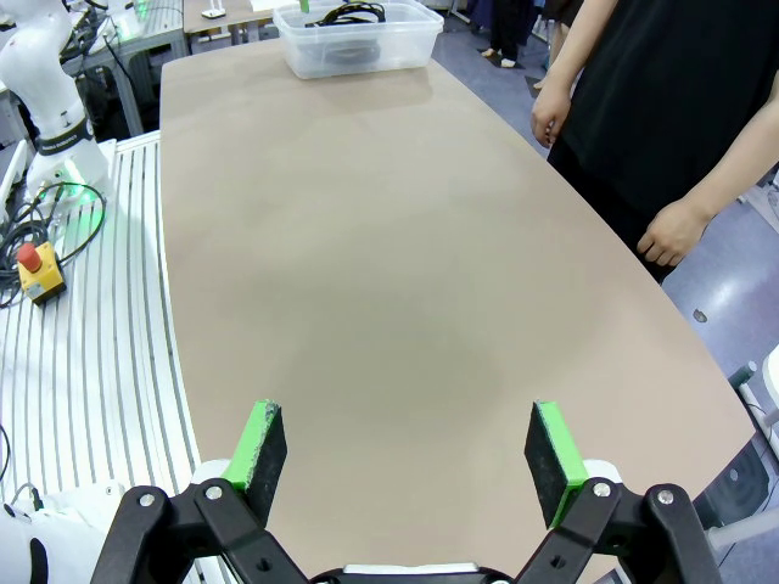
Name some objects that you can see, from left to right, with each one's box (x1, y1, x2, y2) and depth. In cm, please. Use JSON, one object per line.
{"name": "black cable", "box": [60, 27, 95, 63], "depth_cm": 141.1}
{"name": "clear plastic bin", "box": [273, 0, 443, 79], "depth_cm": 75.5}

